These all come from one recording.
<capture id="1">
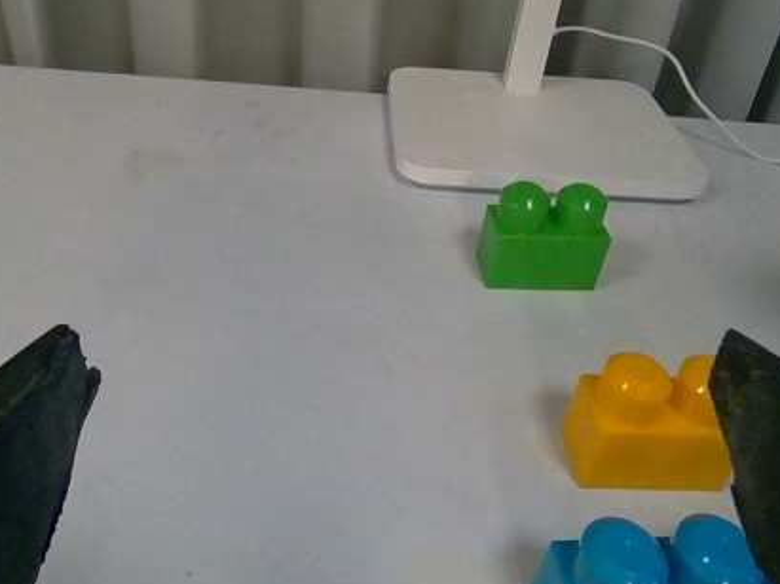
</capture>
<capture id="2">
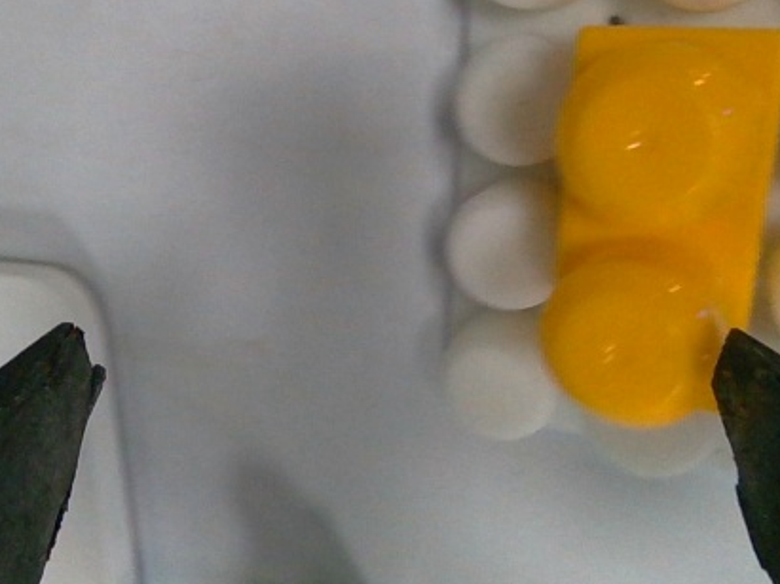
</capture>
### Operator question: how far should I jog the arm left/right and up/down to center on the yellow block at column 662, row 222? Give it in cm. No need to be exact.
right: 4 cm and up: 1 cm

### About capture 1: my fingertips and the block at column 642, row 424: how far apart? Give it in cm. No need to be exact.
24 cm

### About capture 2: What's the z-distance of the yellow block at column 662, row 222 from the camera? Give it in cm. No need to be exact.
12 cm

